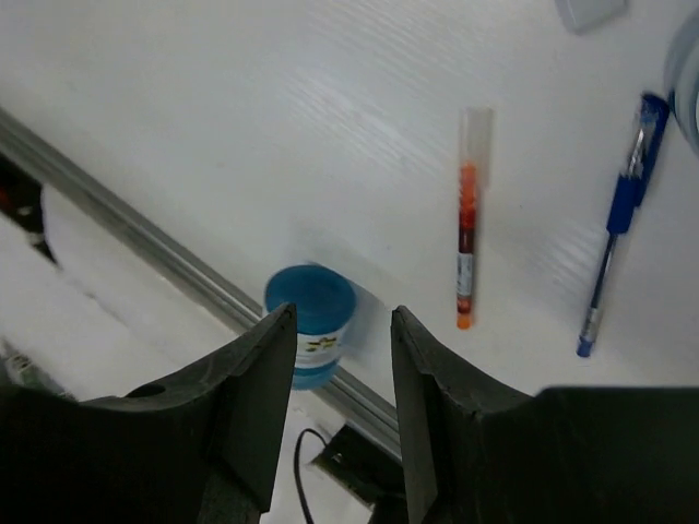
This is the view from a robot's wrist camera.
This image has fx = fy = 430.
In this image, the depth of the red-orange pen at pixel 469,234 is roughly 9.8 inches.
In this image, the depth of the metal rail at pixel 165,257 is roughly 16.6 inches.
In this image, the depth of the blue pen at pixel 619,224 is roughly 8.2 inches.
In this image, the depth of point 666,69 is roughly 7.0 inches.
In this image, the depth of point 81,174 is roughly 16.6 inches.
